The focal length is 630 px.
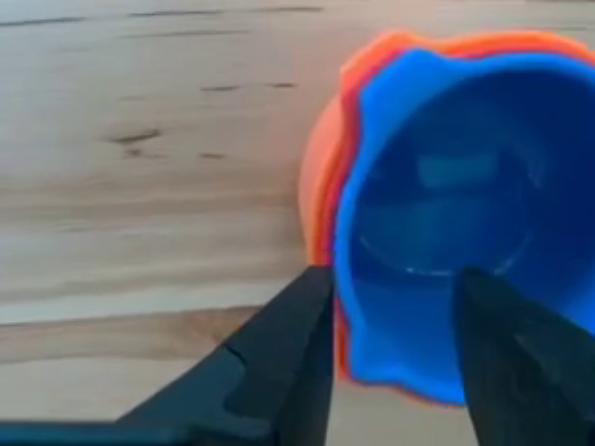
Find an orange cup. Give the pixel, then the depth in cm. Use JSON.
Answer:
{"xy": [325, 182], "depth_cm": 12.5}

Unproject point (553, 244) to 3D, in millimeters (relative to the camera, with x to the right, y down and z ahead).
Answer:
(68, 6, 162)

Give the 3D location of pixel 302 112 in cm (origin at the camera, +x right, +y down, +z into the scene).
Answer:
(0.2, -3.1, 17.5)

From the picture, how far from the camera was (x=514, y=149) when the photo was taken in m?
0.163

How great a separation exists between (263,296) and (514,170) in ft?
0.266

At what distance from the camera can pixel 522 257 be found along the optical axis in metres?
0.171

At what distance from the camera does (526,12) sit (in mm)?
173

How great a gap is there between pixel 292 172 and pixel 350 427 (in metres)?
0.087

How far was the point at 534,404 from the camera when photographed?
0.072 metres

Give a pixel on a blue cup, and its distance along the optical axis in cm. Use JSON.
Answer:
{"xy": [505, 223], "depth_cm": 17.3}

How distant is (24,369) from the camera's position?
0.615ft

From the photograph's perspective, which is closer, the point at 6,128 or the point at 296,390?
the point at 296,390

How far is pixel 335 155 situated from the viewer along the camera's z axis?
4.84 inches

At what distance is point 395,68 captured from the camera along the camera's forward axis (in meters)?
0.115

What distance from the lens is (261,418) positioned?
2.33 inches

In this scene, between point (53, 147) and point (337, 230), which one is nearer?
point (337, 230)

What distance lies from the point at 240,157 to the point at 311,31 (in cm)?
4.0

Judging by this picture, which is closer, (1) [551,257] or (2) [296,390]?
(2) [296,390]

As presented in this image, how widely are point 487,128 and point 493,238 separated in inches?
1.30
